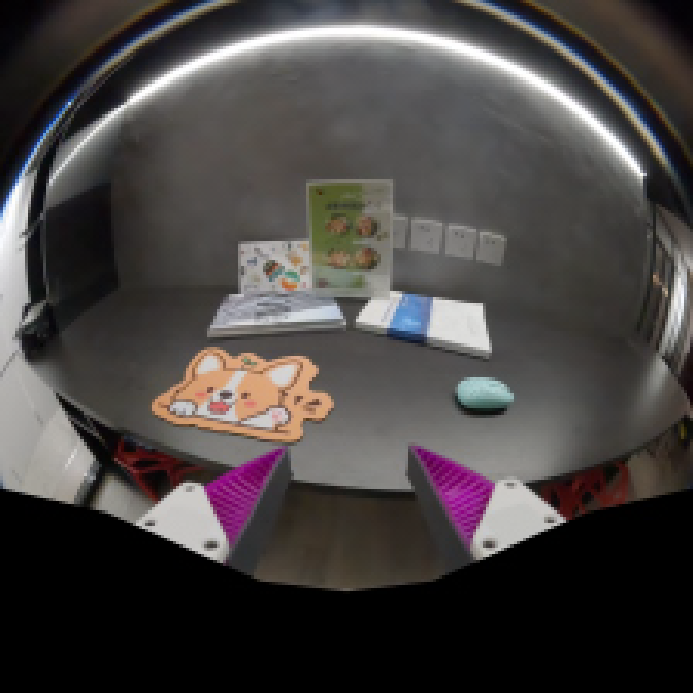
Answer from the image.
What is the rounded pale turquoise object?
mouse
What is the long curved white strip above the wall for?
lighting
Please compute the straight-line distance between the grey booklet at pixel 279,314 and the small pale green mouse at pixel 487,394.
465 mm
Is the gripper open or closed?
open
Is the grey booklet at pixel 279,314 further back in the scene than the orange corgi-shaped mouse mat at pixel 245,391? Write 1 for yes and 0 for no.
1
